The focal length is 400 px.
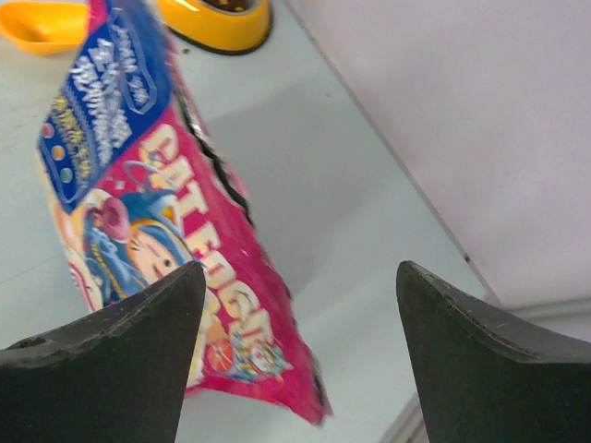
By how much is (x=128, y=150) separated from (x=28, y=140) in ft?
0.911

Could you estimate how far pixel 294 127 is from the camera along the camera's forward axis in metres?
0.636

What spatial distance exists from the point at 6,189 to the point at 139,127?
0.914 ft

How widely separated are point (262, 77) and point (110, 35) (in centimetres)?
39.2

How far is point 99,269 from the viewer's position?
330mm

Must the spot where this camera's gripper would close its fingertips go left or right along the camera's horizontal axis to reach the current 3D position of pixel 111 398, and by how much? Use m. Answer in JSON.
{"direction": "left", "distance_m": 0.038}

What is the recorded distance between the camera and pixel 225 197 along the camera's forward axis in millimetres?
218

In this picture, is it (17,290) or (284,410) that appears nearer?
(17,290)

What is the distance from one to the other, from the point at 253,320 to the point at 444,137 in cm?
53.7

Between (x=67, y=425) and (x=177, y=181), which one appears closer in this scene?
(x=67, y=425)

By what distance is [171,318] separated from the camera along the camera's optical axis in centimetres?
11.3

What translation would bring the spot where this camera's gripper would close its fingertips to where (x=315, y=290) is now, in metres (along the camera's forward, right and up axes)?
(0.411, 0.027, -0.079)

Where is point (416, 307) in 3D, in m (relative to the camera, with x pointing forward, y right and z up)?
(0.122, 0.037, -0.027)

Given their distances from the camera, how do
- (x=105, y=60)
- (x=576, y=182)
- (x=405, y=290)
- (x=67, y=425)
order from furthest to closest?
(x=576, y=182), (x=105, y=60), (x=405, y=290), (x=67, y=425)

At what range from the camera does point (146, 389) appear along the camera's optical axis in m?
0.095

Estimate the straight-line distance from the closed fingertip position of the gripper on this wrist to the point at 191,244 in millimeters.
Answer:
118

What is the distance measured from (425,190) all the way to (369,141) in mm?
138

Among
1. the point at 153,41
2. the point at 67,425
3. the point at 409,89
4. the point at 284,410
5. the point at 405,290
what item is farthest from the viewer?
the point at 409,89

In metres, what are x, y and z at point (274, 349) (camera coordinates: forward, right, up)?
(0.222, -0.012, -0.071)

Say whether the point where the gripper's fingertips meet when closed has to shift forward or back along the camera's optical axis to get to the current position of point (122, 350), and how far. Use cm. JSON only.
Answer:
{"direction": "back", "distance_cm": 6.6}

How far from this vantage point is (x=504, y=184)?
0.622 m

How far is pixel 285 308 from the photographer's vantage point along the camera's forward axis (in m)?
0.214

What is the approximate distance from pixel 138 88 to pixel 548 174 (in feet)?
1.857

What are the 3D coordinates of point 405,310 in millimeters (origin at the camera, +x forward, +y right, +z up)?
(136, 38, -31)

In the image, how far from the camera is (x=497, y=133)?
59.2 cm

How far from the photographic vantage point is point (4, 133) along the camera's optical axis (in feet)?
1.469

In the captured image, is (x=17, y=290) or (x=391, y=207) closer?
(x=17, y=290)
